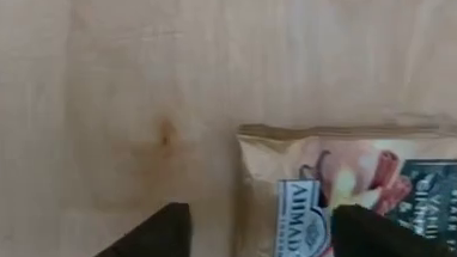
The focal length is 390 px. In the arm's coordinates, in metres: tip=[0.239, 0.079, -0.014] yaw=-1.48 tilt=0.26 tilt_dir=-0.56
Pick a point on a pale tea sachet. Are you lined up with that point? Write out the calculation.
Pale tea sachet: at (298, 233)
Spot straight below the gripper: (261, 211)
Offset right in the picture ≈ 0.009 m
Offset up in the picture ≈ -0.005 m
Picture right, in the arm's axes = (cos(yaw), sin(yaw)) = (cos(-1.48), sin(-1.48)) = (0.091, -0.996)
Picture up, in the arm's axes = (-sin(yaw), cos(yaw)) = (0.996, 0.091)
Move = offset right × picture right + offset up × picture up = 0.009 × (0.091, -0.996) + (-0.005) × (0.996, 0.091) = (-0.004, -0.009) m
Target = tip + move = (0.239, 0.079) + (-0.004, -0.009) = (0.235, 0.070) m
Length of the move = √((-0.004)² + (-0.009)²) = 0.010 m
Lined up (within 0.02 m)? 0.010 < 0.02, so yes
